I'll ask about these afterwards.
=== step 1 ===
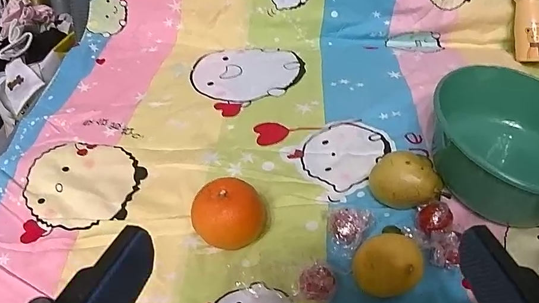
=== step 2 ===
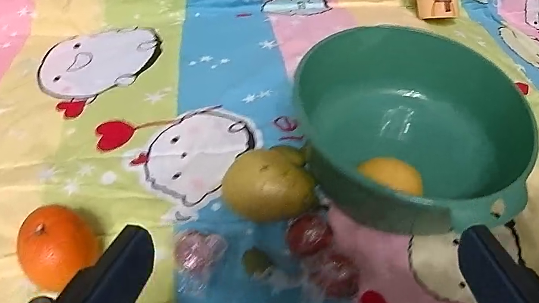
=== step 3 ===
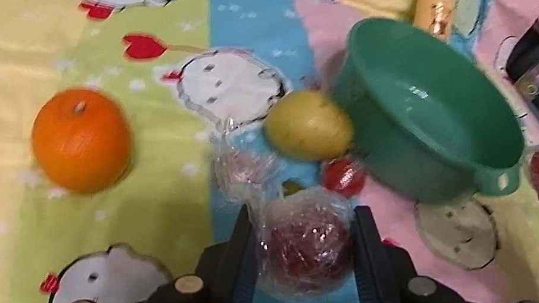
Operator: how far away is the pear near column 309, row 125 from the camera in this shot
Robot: I'd say 0.259 m.
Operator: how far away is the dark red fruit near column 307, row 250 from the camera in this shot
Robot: The depth is 0.110 m.
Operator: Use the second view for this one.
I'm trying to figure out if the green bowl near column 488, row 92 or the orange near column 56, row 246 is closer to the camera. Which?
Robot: The orange is nearer the lens.
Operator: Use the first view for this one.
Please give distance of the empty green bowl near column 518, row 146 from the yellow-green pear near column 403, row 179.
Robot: Roughly 0.200 m.
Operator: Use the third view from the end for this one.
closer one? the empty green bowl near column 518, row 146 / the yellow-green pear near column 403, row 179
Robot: The yellow-green pear, by the look of it.
